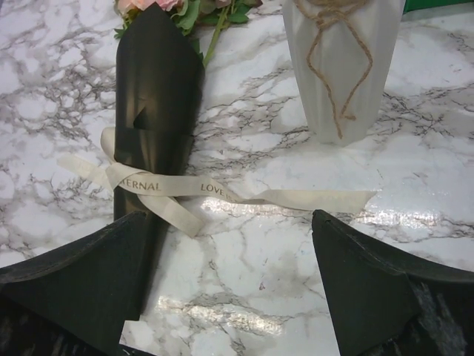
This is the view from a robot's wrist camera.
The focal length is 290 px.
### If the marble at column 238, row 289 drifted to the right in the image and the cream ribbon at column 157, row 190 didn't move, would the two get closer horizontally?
no

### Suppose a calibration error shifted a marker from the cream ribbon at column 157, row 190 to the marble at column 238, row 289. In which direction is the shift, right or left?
right

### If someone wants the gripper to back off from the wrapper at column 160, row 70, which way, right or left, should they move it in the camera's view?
right

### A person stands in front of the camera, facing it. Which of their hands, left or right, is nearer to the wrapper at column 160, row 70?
right

